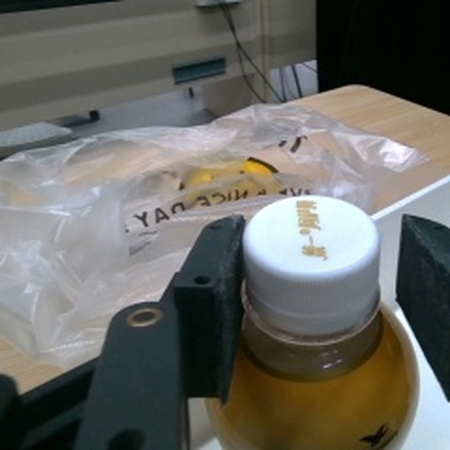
Operator: If the photo were rotated 90 degrees clockwise, which would be further right: the bottle at <325, 375> or the white cap at <310, 235>?
Robot: the white cap
Operator: To put the white cap at <310, 235> dead centre, is aiming the camera a bit more to the right the correct fix?
Robot: yes
